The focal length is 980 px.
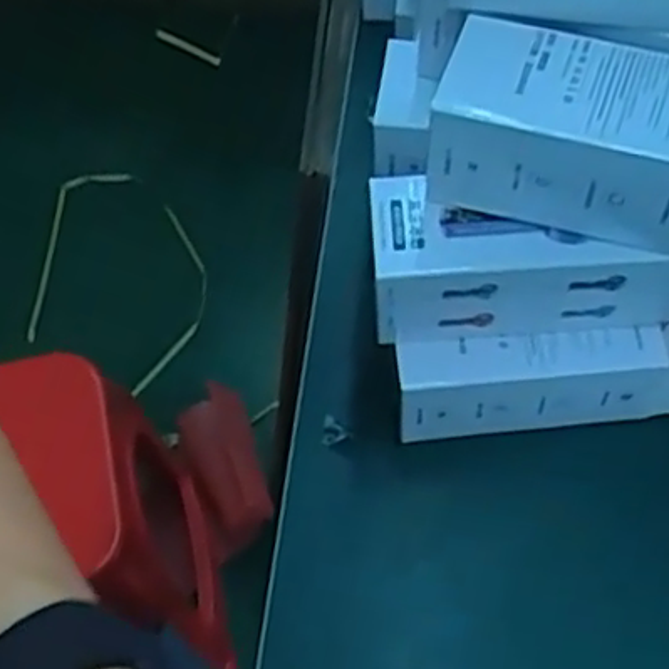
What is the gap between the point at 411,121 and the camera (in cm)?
61.6

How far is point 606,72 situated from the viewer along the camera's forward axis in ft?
1.721

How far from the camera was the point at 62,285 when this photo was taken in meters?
1.907

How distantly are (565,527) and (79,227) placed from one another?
139.2 centimetres

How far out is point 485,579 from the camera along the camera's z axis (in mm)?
597

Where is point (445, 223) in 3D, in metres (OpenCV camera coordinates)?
(0.063, -0.061, 0.572)

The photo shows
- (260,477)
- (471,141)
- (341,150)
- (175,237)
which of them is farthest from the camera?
(175,237)

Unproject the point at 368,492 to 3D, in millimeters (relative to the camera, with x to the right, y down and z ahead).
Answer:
(22, 104, 635)

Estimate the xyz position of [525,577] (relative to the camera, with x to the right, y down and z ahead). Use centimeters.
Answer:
(11.9, 15.1, 59.6)

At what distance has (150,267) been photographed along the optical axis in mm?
1838

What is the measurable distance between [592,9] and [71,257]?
147.0 centimetres

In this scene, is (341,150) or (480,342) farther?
(341,150)

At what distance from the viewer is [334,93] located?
822 mm

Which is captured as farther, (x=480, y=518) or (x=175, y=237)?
(x=175, y=237)

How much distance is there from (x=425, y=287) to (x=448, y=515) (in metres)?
0.156

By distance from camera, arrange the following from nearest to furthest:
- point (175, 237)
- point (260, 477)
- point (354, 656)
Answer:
1. point (354, 656)
2. point (260, 477)
3. point (175, 237)

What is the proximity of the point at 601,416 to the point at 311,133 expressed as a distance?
347 mm

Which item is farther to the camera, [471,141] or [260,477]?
[260,477]

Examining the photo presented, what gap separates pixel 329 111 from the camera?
2.703 feet

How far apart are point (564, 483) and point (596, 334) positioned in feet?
0.324

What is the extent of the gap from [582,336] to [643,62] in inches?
6.28

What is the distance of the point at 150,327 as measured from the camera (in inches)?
74.38

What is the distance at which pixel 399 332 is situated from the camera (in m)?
0.602
